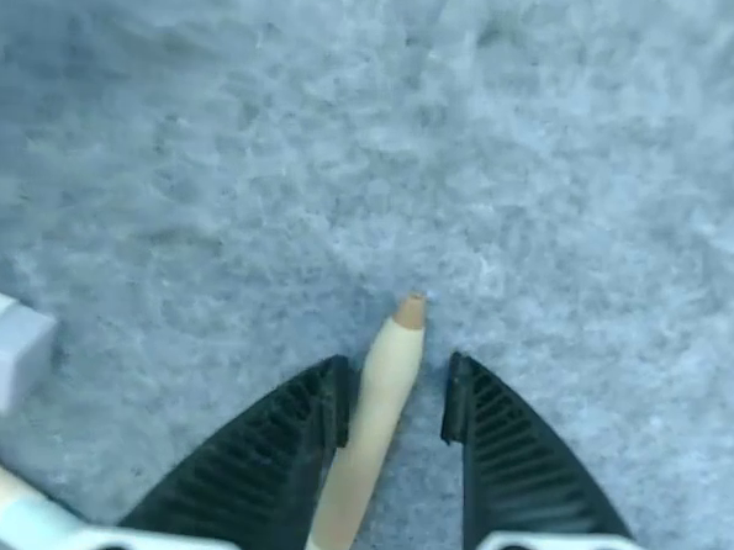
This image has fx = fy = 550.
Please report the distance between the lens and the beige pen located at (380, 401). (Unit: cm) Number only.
11.8
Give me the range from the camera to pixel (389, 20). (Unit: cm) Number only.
9.5
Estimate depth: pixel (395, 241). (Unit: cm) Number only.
11.0
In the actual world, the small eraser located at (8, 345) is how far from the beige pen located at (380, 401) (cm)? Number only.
7.2
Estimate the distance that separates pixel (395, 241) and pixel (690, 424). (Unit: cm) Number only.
8.0
